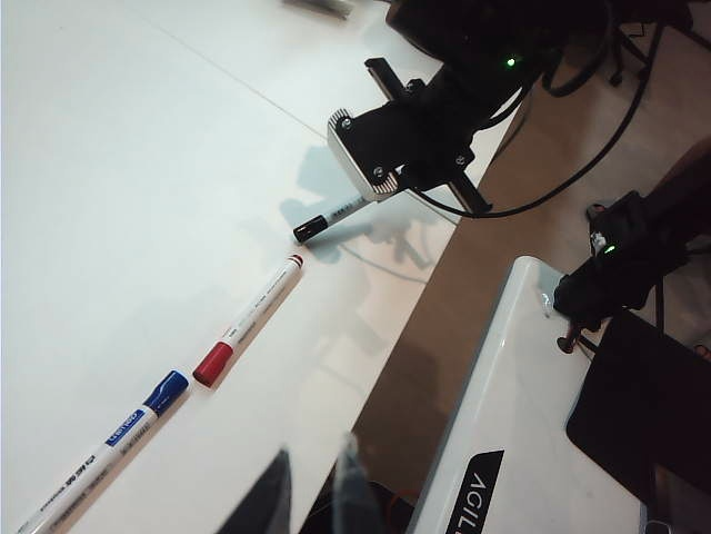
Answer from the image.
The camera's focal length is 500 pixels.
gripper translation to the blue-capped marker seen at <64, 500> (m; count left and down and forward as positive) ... 0.171, 0.187, 0.130
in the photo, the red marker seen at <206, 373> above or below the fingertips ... above
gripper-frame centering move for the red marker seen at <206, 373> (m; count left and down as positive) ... 0.112, 0.172
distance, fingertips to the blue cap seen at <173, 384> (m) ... 0.301
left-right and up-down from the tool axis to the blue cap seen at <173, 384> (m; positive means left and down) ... 0.130, 0.170
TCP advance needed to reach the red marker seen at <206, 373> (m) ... 0.226
